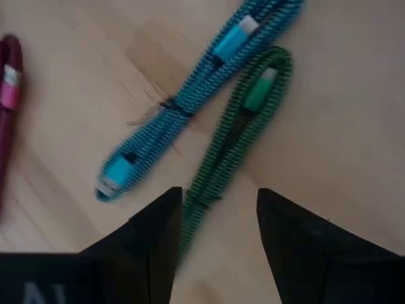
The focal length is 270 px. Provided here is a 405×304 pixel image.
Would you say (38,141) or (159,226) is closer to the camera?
(159,226)

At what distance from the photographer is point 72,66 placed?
0.661ft

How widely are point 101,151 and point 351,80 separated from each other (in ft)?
0.546

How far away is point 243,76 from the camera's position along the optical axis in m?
0.153

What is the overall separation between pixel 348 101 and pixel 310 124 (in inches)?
0.86

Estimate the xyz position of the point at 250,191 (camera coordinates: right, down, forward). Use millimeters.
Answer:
(29, 24, 166)

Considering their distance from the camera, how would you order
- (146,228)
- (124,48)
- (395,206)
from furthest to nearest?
1. (124,48)
2. (395,206)
3. (146,228)

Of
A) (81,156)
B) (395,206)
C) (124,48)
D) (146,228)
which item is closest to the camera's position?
(146,228)

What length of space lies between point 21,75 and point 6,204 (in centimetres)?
11.5

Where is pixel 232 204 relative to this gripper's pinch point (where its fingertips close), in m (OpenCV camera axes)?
(0.009, 0.013, 0.061)

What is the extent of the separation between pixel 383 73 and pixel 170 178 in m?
0.134

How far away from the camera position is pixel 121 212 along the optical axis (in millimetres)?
199

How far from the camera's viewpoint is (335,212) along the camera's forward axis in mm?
151

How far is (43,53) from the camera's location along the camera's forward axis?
0.689ft

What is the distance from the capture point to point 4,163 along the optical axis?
0.744ft

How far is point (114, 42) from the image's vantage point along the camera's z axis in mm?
188

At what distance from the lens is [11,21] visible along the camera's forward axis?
218mm

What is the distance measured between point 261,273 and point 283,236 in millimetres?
101

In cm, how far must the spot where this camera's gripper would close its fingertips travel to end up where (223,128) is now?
6.0

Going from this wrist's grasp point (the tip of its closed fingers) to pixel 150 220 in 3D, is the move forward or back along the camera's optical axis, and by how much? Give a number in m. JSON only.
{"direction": "back", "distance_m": 0.035}

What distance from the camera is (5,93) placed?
0.691 feet

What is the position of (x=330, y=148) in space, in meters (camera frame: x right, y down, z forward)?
(0.070, -0.002, 0.149)

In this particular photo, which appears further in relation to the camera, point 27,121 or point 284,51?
point 27,121

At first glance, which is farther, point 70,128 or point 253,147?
point 70,128

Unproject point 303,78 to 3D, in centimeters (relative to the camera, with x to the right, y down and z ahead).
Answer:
(5.5, -4.0, 15.0)

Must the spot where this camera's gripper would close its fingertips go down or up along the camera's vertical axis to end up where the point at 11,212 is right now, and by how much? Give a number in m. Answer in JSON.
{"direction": "down", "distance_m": 0.034}

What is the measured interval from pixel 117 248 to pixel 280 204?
52 mm
